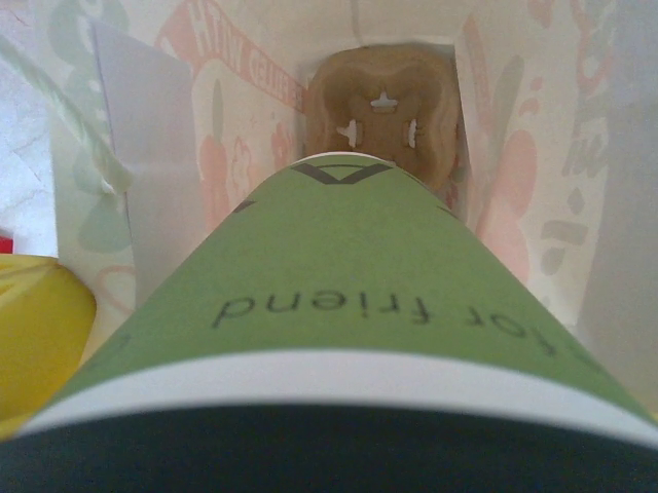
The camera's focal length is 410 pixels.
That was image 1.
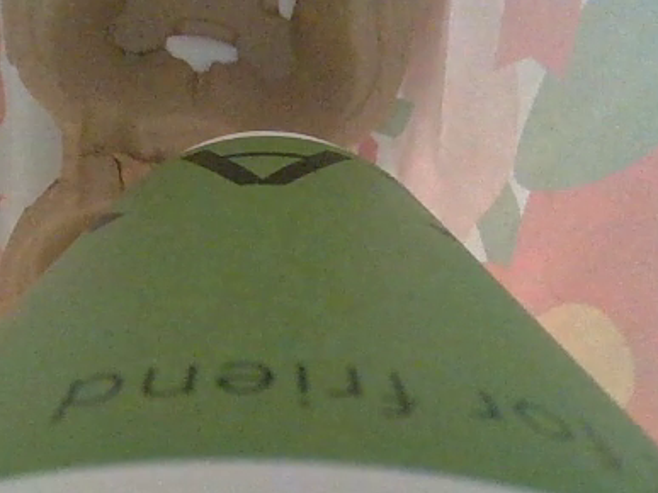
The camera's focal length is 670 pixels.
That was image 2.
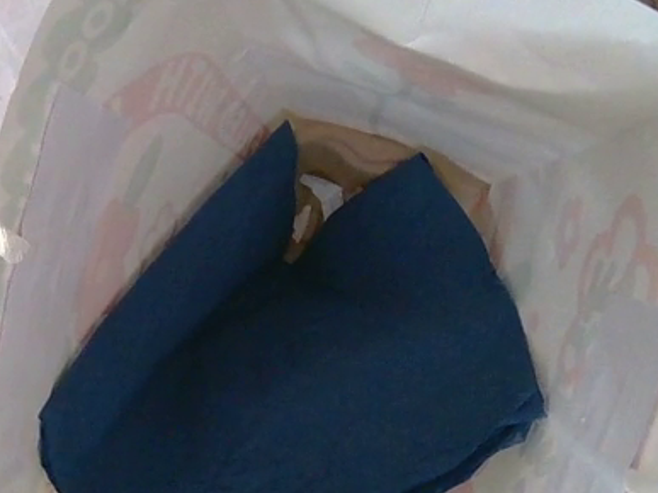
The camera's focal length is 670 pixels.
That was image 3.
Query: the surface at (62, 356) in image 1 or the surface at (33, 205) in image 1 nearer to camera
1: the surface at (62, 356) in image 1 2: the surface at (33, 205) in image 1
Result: 1
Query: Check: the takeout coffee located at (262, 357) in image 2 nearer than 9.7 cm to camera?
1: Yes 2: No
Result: 1
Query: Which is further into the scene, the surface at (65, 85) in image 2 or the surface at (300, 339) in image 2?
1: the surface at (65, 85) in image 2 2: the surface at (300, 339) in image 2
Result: 1
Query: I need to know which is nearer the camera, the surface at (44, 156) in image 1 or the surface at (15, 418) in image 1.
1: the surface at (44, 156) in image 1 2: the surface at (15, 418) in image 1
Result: 2
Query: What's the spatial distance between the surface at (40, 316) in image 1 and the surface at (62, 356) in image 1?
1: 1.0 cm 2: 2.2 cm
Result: 1
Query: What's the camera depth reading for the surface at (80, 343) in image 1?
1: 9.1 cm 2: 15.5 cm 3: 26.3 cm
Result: 1
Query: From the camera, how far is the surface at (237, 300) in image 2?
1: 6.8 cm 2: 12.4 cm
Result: 1
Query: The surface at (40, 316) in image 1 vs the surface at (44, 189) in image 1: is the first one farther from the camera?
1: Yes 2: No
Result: 2
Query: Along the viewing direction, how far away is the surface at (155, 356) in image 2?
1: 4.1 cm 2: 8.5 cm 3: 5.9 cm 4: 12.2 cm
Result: 3
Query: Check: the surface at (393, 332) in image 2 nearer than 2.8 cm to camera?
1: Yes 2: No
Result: 2
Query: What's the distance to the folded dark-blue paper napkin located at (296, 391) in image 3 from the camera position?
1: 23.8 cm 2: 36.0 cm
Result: 1
